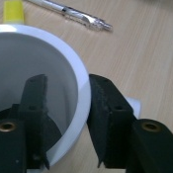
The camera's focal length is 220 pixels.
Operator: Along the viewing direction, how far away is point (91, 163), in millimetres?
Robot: 180 millimetres.
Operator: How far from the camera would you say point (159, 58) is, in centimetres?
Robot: Roughly 25.6 centimetres.
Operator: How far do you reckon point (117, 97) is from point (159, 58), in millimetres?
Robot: approx 188 millimetres
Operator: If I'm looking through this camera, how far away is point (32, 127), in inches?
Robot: The depth is 2.8 inches.
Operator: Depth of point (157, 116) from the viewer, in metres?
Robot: Around 0.213 metres.
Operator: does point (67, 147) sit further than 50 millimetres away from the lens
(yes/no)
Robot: Yes
